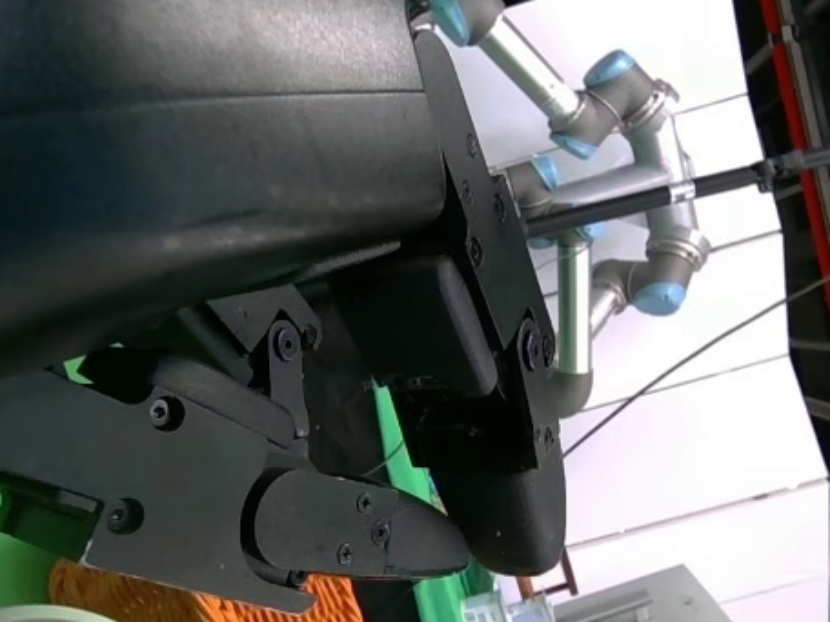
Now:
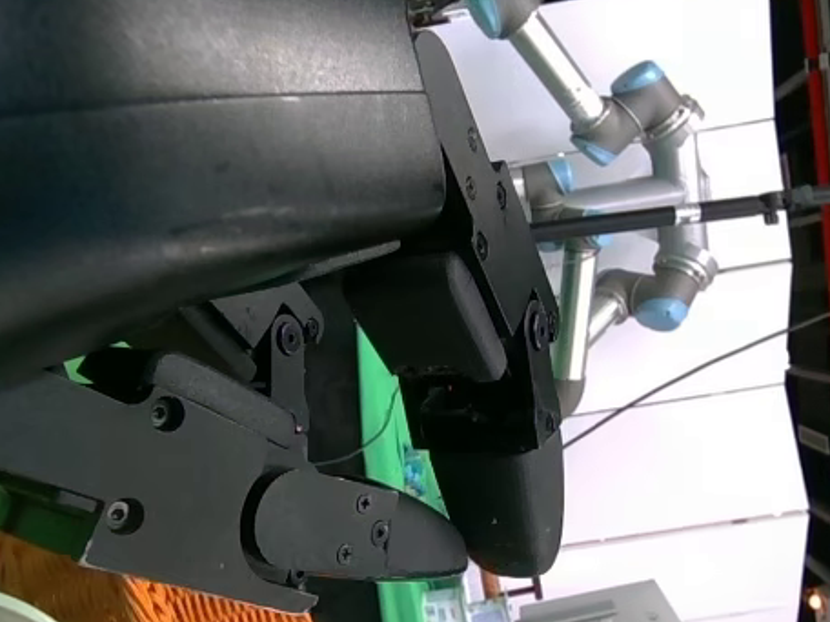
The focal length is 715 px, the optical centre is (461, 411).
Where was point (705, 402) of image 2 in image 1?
[712, 382]
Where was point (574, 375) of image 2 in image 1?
[581, 368]
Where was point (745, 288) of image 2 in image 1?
[738, 263]
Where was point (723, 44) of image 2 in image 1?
[689, 26]
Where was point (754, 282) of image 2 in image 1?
[746, 257]
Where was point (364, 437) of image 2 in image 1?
[386, 452]
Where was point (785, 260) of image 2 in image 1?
[775, 232]
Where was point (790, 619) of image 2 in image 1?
[823, 590]
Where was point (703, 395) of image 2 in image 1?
[709, 375]
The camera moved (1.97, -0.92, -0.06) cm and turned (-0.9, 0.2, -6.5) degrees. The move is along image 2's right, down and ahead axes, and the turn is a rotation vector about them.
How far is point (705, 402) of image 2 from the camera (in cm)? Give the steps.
Same point in image 1: (712, 382)
Lens distortion: small
Corrected for the turn = (712, 382) rotated by (0.9, -0.2, 6.5) degrees = (712, 399)
Parallax in x = 712 − 705 = 7 px, too small to triangulate
Depth ≈ 214.8 cm
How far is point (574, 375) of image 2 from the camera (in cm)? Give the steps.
Same point in image 1: (581, 368)
Lens distortion: small
Corrected for the turn = (581, 368) rotated by (0.9, -0.2, 6.5) degrees = (583, 371)
Parallax in x = 583 − 574 = 9 px, too small to triangulate
Depth ≈ 156.9 cm
